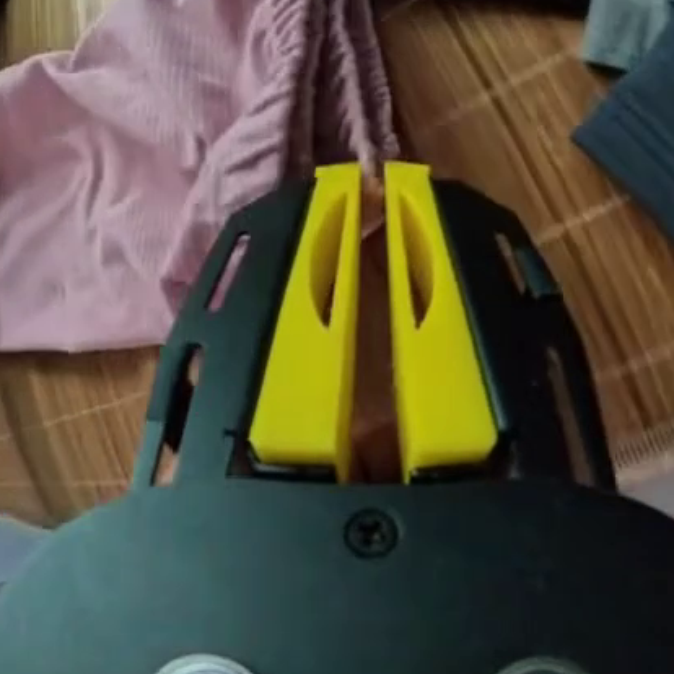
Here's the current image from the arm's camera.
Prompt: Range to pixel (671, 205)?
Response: 6.3 inches

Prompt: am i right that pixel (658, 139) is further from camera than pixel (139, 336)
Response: no

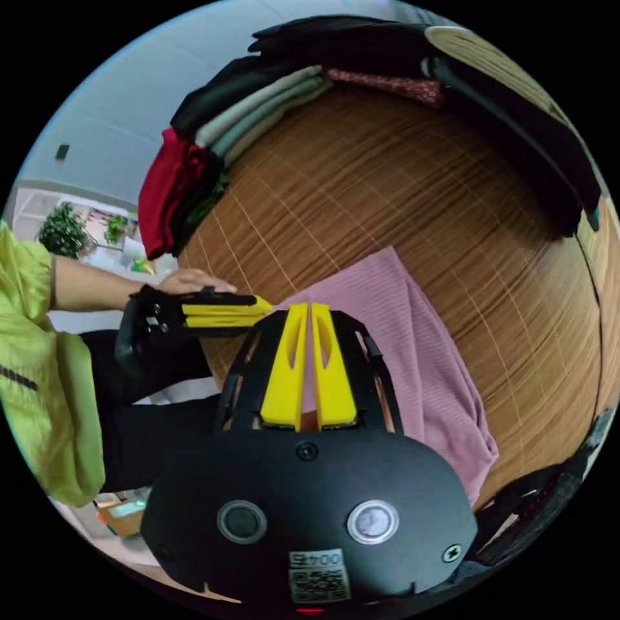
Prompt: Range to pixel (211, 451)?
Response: 1.7 inches

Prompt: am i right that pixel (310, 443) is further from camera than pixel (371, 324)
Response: no

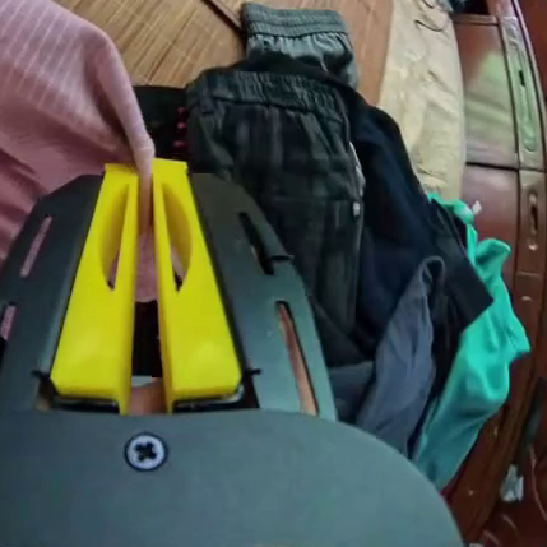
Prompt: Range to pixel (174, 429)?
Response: 2.2 inches

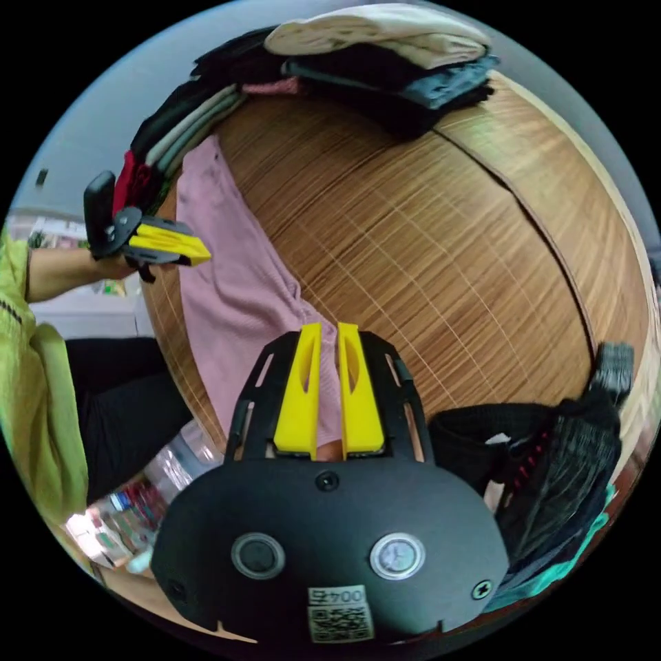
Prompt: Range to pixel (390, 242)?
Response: 10.7 inches

